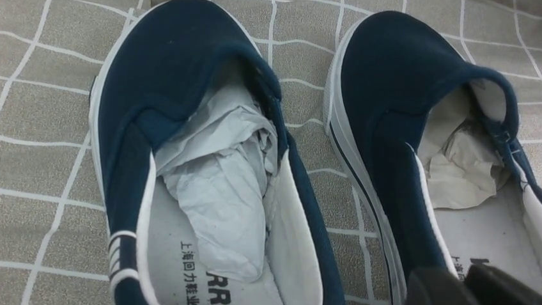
### Which one is closer up, point [418, 160] or point [68, 185]?
a. point [418, 160] b. point [68, 185]
a

### Point [69, 223] is how far from the camera?
a. 17.6 inches b. 10.4 inches
b

### From this vantage point, how far off is point [501, 197]?
a. 4.7 inches b. 10.4 inches
b

### Give the depth of point [343, 229] relative to the camera.
a. 2.0 inches b. 6.4 inches c. 3.6 inches d. 11.2 inches
d

### How far is point [181, 222] away from point [69, 223]?
a. 1.3 inches b. 2.4 inches
b

